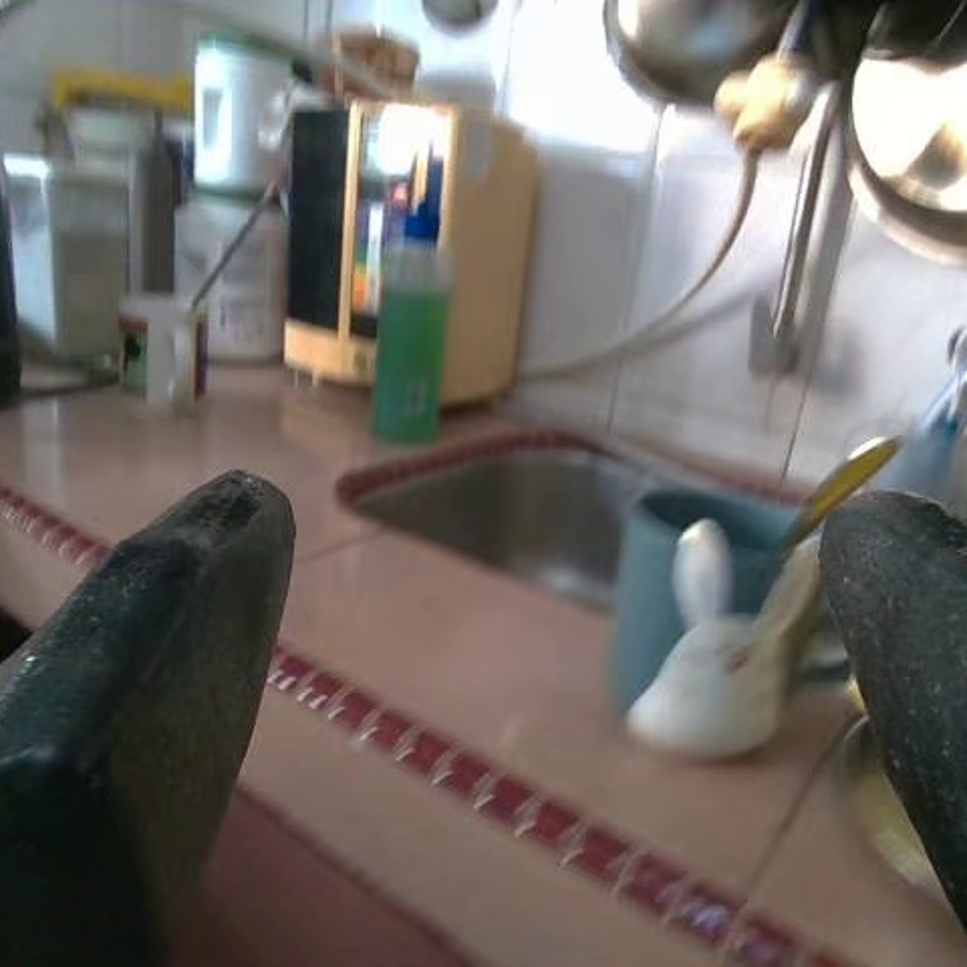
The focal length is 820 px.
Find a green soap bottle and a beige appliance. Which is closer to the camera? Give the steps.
Green soap bottle: at (416, 272), depth ~ 67.3 cm
Beige appliance: at (371, 160), depth ~ 77.4 cm
Comparison: 67.3 < 77.4
Answer: green soap bottle
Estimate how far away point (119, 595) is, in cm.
6.8
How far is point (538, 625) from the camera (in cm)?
41.9
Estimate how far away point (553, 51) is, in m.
0.83
